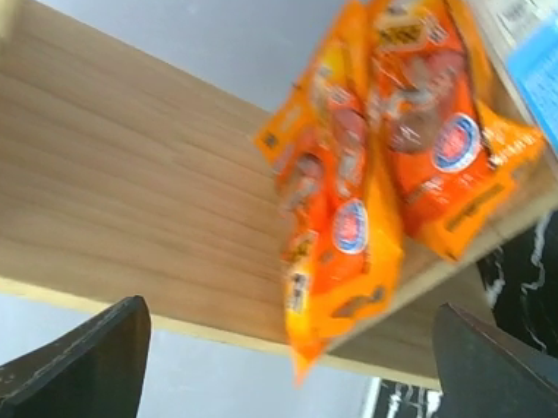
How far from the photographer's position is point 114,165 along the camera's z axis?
32.6 cm

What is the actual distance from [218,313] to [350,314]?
89 mm

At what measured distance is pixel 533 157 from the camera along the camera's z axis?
0.22 m

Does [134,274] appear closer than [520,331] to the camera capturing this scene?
Yes

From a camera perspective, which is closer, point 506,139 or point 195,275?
point 506,139

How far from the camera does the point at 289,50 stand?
597 mm

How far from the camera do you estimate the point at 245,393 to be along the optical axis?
1.854 feet

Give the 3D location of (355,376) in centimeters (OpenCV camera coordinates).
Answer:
(8.1, 18.0, 60.3)

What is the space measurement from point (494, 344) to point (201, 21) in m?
0.50

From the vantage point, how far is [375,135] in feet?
0.91

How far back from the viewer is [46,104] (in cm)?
32.2

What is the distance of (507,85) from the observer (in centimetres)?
25.4

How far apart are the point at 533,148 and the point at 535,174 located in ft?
0.07

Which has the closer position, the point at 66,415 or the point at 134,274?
the point at 66,415

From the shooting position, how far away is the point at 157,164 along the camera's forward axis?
1.137ft

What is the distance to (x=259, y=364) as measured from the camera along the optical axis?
22.57 inches

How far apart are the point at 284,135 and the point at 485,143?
0.17 m

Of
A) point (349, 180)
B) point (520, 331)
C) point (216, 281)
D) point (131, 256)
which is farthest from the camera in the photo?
point (520, 331)

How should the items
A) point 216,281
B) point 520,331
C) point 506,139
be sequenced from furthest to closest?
point 520,331
point 216,281
point 506,139

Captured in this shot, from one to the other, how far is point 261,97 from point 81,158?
0.29m

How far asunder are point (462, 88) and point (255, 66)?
1.142 feet

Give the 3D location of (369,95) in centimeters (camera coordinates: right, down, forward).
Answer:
(4.5, -5.6, 29.0)

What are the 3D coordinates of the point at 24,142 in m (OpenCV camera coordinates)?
(-0.131, -0.034, 0.299)
